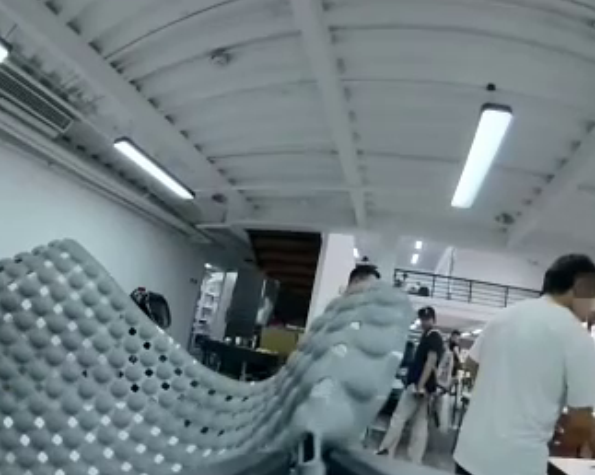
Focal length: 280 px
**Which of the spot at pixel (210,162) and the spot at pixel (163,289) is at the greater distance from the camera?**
the spot at pixel (163,289)

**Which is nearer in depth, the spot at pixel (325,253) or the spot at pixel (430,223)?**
the spot at pixel (430,223)

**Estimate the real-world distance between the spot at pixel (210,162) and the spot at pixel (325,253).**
1.79 metres

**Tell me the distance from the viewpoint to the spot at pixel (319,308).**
3.60 metres

